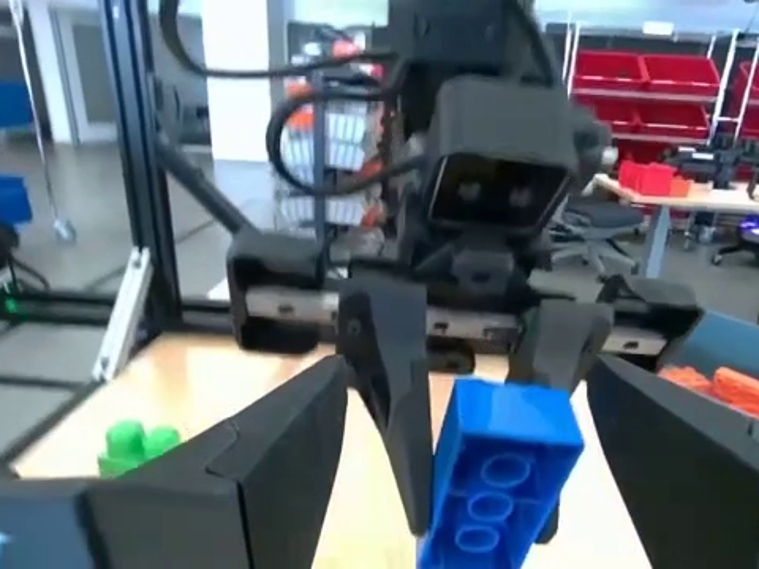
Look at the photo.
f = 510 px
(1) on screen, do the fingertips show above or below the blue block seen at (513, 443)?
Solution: above
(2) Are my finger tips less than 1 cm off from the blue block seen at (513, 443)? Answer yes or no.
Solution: no
